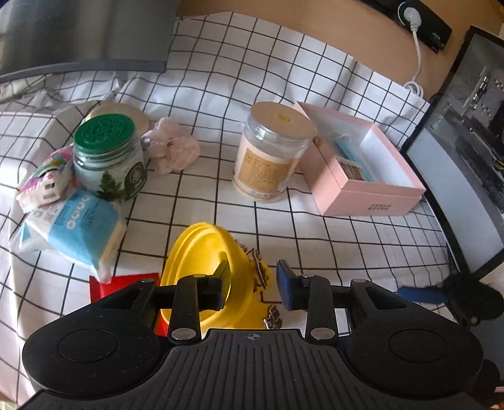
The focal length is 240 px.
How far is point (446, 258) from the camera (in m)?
0.332
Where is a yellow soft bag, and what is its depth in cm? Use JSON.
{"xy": [204, 252], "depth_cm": 17.3}
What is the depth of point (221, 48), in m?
0.360
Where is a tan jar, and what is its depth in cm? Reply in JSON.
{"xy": [271, 151], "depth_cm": 23.4}
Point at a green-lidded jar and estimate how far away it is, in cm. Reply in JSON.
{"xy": [108, 157], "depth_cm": 18.1}
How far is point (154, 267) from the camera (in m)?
0.205
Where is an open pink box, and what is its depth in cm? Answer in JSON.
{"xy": [362, 167], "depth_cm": 40.0}
